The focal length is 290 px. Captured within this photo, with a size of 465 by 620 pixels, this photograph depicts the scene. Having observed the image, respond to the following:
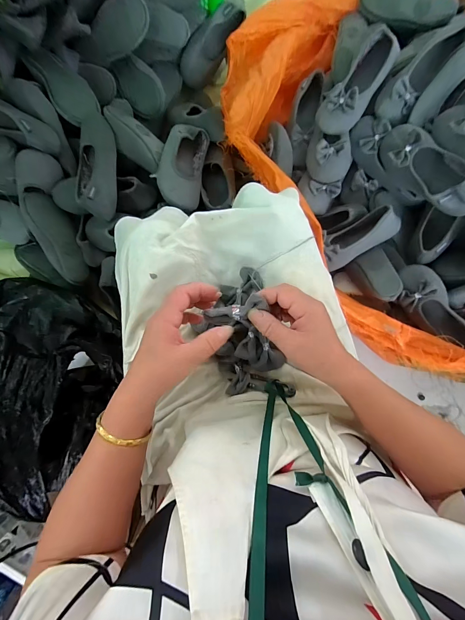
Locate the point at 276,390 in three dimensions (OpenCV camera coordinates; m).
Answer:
(0.062, 0.113, 0.405)

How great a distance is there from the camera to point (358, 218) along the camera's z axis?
0.680m

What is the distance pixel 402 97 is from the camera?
0.651 meters

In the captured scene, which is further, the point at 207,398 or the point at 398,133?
the point at 398,133

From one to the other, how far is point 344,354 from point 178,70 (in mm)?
915

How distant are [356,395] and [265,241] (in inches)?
9.49

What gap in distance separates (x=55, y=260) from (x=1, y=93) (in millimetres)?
392

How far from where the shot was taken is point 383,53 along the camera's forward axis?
25.00 inches

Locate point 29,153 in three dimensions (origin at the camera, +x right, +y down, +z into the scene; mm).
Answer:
(-462, -356, 658)

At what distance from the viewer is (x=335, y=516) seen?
20.3cm

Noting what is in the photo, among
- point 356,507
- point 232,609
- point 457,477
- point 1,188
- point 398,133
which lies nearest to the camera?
point 232,609

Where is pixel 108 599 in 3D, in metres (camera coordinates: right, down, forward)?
(-0.075, 0.175, 0.175)

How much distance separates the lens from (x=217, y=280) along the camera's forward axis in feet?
1.495

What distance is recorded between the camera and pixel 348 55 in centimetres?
77.5

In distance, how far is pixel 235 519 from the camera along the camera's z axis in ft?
0.686

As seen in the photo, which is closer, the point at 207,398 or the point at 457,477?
the point at 457,477

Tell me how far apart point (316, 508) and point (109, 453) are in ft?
0.707

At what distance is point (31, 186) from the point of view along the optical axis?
701 mm

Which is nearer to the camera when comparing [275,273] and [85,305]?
[275,273]

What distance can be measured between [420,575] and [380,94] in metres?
0.865

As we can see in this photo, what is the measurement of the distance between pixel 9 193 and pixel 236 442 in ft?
2.642

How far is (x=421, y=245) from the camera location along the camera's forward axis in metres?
0.670

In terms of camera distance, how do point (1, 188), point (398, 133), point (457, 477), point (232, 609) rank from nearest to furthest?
point (232, 609) → point (457, 477) → point (398, 133) → point (1, 188)
